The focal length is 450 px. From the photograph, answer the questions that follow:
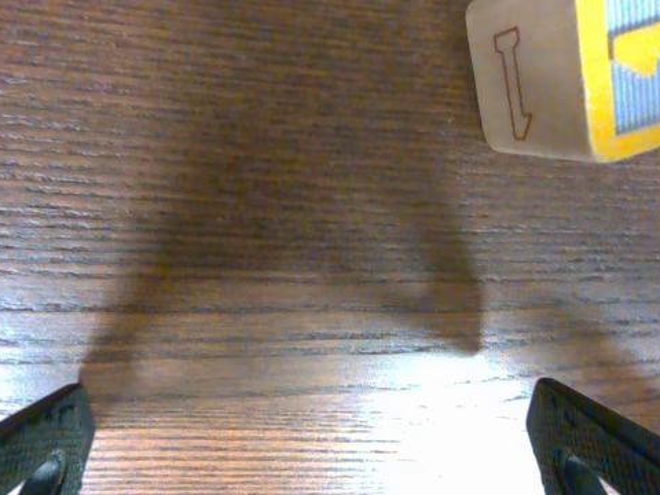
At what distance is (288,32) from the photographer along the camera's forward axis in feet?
0.273

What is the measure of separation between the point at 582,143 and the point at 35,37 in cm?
9.3

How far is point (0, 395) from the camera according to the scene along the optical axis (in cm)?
9.1

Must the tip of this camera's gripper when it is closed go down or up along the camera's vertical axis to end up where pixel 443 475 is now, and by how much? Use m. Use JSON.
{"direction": "down", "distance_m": 0.025}

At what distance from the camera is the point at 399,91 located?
8.9 cm

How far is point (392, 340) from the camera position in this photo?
4.08 inches

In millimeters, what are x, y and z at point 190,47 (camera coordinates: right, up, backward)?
(-26, 37, -81)

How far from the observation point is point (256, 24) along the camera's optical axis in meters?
0.082

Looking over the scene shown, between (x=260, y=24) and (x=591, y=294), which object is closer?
(x=260, y=24)

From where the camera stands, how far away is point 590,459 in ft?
0.247

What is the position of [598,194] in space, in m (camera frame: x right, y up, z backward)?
(0.061, 0.012, -0.103)

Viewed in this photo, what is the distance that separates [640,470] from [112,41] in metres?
0.109

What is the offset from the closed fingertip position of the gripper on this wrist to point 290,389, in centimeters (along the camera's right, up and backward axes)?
(-0.5, 0.1, -0.7)

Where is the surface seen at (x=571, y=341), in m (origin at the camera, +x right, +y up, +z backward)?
(0.060, -0.023, -0.112)

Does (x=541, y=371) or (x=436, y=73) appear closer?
(x=436, y=73)

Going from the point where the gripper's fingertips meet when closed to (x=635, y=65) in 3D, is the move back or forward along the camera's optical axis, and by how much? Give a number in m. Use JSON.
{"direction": "back", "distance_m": 0.031}

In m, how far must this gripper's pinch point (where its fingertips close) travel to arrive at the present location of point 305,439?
0.017

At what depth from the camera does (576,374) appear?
11.5cm

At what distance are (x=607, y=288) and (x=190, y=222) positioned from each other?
0.099m

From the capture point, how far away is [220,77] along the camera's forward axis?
0.273 feet

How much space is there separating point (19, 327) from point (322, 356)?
64 millimetres

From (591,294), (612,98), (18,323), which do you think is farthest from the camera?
(591,294)

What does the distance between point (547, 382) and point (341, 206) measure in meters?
0.056

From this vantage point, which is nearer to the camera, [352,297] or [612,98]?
[612,98]

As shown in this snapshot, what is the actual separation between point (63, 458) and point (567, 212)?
0.117 metres

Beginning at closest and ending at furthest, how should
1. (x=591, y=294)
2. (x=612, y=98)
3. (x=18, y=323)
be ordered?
(x=612, y=98)
(x=18, y=323)
(x=591, y=294)

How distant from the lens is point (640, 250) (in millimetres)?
109
